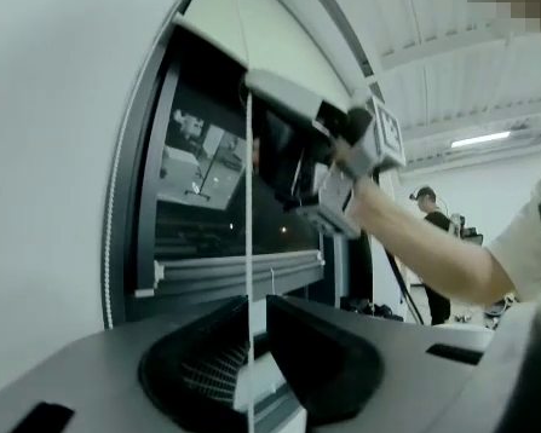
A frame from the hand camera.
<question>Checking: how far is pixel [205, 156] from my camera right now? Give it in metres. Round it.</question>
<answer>0.39 metres</answer>
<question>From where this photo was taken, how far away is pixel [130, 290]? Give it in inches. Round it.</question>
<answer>10 inches</answer>
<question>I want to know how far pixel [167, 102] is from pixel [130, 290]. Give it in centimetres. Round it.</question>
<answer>37 centimetres</answer>
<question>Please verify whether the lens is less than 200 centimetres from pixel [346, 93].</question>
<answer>Yes</answer>
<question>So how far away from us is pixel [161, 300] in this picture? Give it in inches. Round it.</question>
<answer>11 inches</answer>
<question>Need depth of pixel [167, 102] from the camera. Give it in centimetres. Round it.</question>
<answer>31 centimetres</answer>
